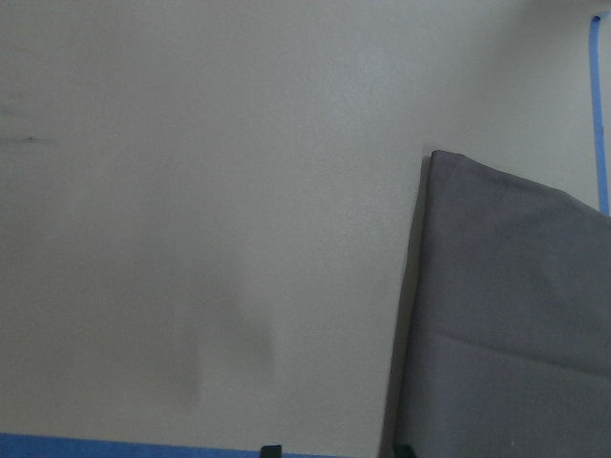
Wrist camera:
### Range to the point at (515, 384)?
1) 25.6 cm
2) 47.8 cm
1

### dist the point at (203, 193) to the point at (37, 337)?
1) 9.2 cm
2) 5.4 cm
1

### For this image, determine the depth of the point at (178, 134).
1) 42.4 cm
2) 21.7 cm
2

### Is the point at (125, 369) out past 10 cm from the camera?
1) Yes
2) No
1

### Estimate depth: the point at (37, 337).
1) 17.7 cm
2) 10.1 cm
1

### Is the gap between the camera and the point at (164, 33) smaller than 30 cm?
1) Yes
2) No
1

